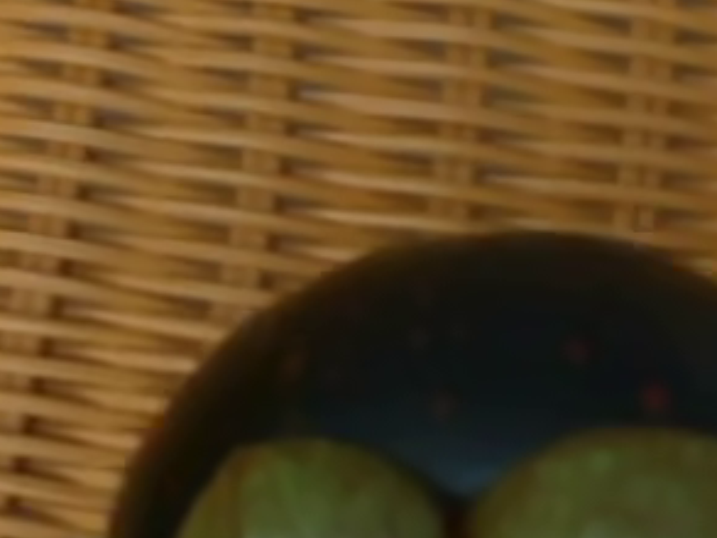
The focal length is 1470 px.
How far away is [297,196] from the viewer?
0.20 m

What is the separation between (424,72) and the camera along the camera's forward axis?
20.2cm

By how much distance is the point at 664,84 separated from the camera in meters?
0.20

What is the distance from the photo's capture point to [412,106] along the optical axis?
0.20 m

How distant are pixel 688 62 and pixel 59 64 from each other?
8.7 centimetres

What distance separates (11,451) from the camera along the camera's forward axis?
0.654ft

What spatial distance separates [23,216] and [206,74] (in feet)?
0.10

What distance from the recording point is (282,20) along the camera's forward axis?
20.4 cm

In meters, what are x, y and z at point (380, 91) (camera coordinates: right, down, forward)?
(0.003, -0.024, 0.203)

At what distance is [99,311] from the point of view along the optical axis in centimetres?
20.1

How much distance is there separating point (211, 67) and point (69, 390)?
0.05 metres

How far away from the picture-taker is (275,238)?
7.94 inches

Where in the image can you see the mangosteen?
(524, 365)

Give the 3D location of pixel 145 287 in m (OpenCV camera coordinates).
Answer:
(-0.028, 0.002, 0.201)
